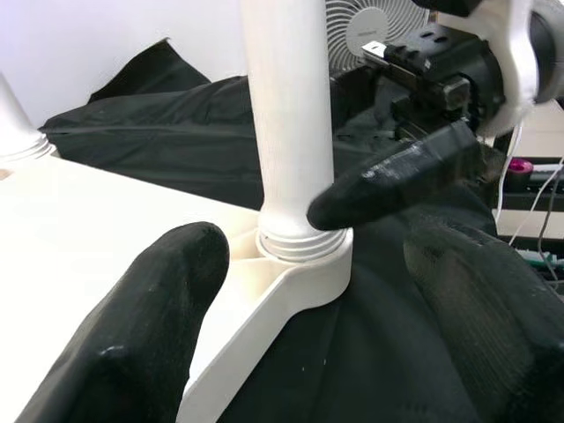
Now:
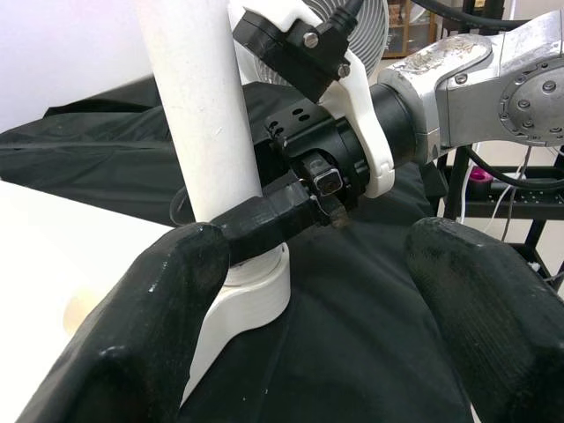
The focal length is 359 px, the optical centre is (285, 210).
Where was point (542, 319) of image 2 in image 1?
on the gripper
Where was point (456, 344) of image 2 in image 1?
on the gripper
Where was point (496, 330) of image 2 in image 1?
on the gripper
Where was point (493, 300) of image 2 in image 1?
on the gripper
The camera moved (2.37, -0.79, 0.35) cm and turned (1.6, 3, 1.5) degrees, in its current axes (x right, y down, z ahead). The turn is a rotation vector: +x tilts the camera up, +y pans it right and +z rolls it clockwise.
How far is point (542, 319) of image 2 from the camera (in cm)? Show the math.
Same point in image 1: it moves with the camera, so can't triangulate
Depth ≈ 5.7 cm
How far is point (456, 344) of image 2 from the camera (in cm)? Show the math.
Same point in image 1: it moves with the camera, so can't triangulate
Depth ≈ 7.5 cm
